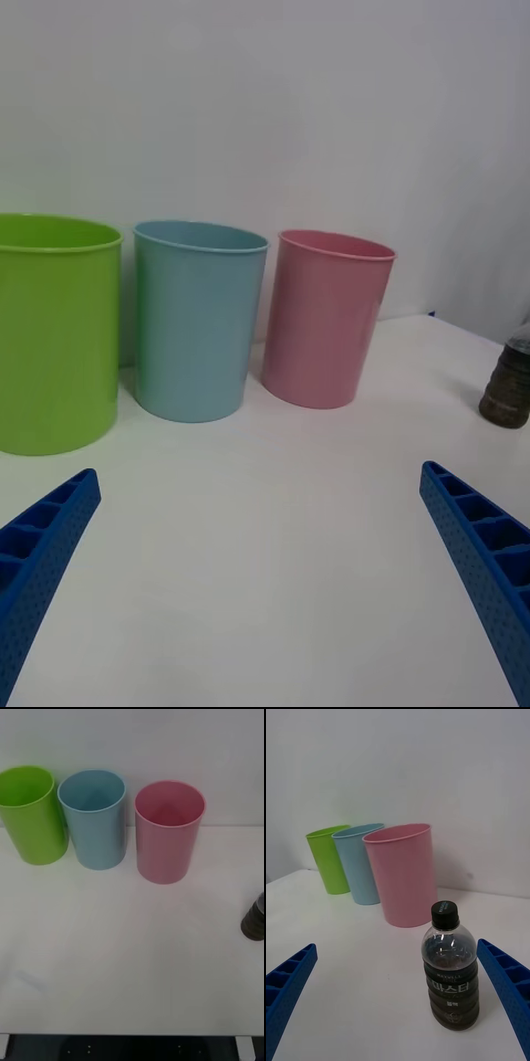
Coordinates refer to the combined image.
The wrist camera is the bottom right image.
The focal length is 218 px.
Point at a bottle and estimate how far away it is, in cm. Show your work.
Pixel: (450, 973)
Opposite edges: (424, 967), (477, 963)
Span in pixels = √((477 − 424)² + (967 − 963)²) = 53 px
Real span ≈ 6.4 cm
Distance from the camera = focal length × real span ÷ span in pixels = 218 × 6.4 ÷ 53 = 26.3 cm
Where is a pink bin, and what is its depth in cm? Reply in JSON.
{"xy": [404, 874], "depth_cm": 46.9}
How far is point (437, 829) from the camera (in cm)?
61.6
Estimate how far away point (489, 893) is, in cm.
60.6
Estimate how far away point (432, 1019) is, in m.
0.313
